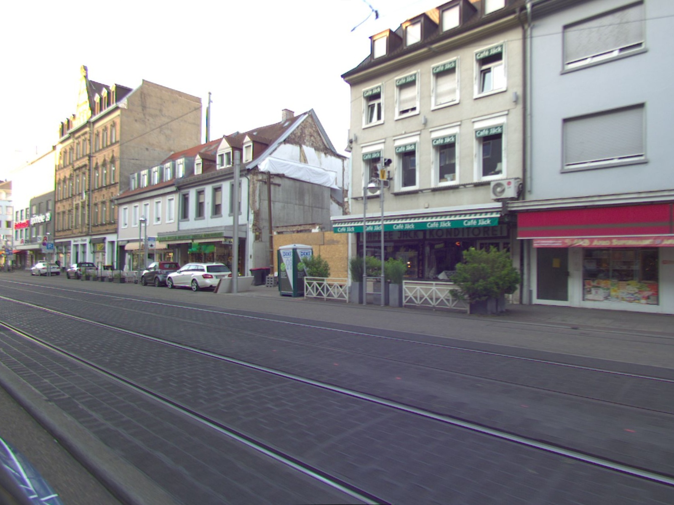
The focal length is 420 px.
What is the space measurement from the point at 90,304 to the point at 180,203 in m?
19.8

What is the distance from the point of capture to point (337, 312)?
1313cm

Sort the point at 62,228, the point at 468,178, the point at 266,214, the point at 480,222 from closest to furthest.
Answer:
the point at 480,222 < the point at 468,178 < the point at 266,214 < the point at 62,228

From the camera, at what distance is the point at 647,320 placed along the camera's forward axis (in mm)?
11080

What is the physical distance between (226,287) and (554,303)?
14.9 metres

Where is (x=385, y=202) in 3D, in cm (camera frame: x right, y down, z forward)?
(227, -226, 1953)

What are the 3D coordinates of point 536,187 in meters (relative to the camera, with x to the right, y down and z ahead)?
(7.20, -2.28, 14.92)

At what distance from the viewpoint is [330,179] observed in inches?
1252

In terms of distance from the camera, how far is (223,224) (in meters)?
28.9

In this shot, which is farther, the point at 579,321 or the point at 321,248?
the point at 321,248

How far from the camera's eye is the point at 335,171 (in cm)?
3275

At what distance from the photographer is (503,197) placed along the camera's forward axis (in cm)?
1542

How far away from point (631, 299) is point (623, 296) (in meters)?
0.21

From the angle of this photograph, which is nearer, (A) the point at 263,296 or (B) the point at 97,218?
(A) the point at 263,296

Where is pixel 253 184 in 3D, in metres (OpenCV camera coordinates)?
(-5.29, -4.23, 26.92)

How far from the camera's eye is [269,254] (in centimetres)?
2737

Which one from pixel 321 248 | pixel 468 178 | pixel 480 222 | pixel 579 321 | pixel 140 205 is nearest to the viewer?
pixel 579 321

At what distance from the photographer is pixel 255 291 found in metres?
22.2

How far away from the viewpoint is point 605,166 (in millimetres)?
13488

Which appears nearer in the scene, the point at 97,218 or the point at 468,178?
the point at 468,178

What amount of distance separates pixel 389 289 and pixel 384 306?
1.11 meters

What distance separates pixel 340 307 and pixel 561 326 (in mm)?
7330

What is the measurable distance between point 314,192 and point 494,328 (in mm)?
21903
